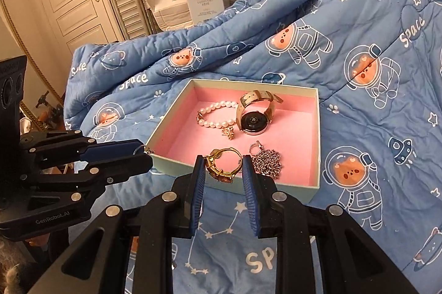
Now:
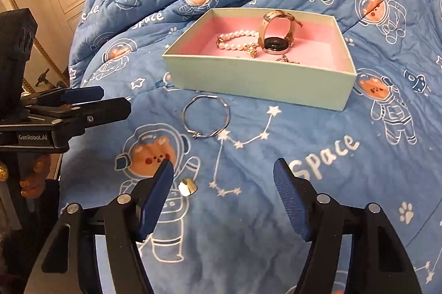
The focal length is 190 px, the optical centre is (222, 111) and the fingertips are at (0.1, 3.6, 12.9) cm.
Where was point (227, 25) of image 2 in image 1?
[208, 94]
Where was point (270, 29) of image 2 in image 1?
[248, 107]
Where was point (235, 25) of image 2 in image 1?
[215, 96]
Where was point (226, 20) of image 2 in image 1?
[207, 90]
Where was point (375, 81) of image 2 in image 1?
[353, 161]
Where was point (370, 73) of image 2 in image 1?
[348, 151]
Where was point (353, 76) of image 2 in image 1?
[315, 189]
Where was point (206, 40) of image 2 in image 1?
[187, 115]
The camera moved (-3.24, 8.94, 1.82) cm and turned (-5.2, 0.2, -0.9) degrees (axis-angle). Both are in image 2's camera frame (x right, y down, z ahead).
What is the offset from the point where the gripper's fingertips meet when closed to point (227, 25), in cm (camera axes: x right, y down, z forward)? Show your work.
Same point in image 1: (208, 94)
Lens distortion: too large to triangulate
Depth by eye ≈ 29.7 cm
Right of the camera ≈ 0.8 cm
Down from the camera ≈ -14.7 cm
Offset = (right, down, depth) − fingertips = (0.8, -14.7, 29.7) − (0.1, 3.6, 12.9) = (0.7, -18.3, 16.8) cm
Between the fingers? no
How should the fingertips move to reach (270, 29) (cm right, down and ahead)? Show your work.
Same point in image 1: (248, 107)
Lens distortion: too large to triangulate
Depth by eye ≈ 27.9 cm
Right of the camera ≈ 7.6 cm
Down from the camera ≈ -13.2 cm
Offset = (right, down, depth) − fingertips = (7.6, -13.2, 27.9) − (0.1, 3.6, 12.9) = (7.5, -16.8, 15.0) cm
Between the fingers? no
